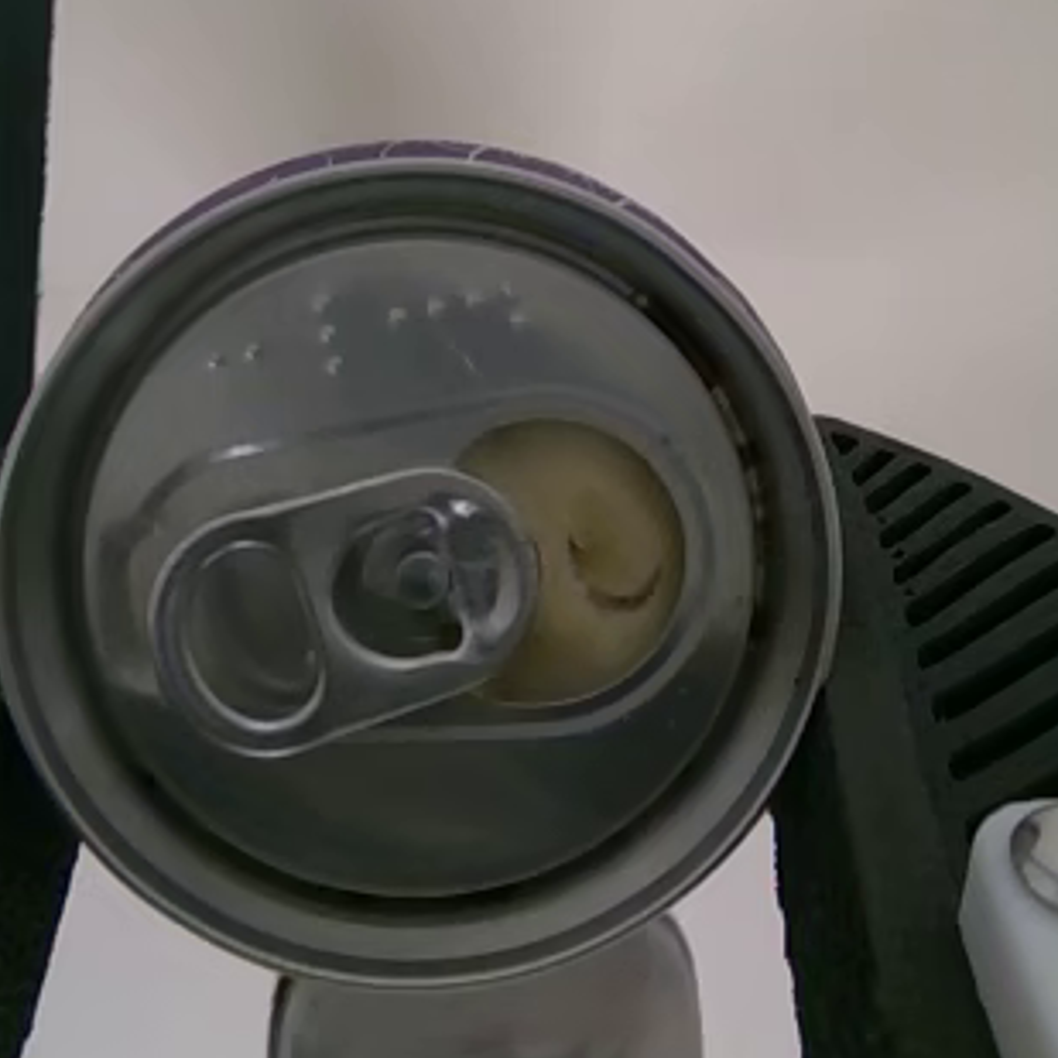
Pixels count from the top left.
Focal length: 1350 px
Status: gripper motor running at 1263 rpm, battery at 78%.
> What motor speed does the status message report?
The motor speed is reported as 1263 rpm.
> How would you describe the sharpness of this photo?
Slightly soft and blurry
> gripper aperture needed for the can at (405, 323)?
The can at (405, 323) is roughly 54 mm across.
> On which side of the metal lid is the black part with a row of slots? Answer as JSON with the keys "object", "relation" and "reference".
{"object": "black slotted part", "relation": "to the right of", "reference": "metal lid"}
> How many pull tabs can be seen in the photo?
There is one pull tab in the photo.
